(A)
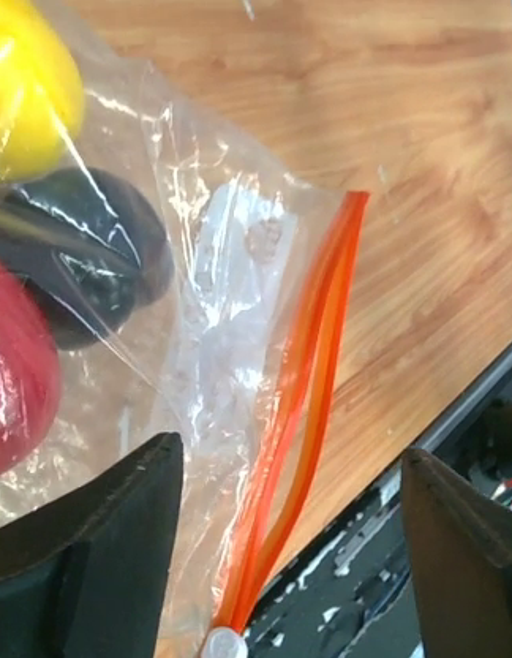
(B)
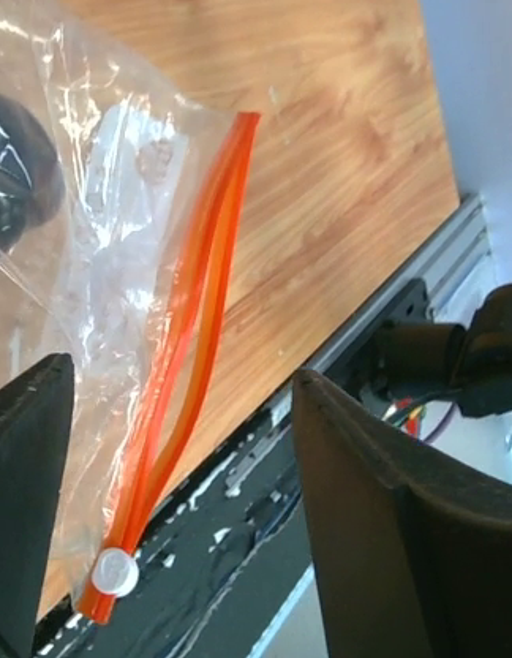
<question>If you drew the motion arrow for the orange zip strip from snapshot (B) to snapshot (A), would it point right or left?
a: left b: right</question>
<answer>b</answer>
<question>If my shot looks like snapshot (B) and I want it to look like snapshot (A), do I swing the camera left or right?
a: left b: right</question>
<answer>a</answer>
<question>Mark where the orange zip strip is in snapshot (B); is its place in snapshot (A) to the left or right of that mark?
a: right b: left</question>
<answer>a</answer>
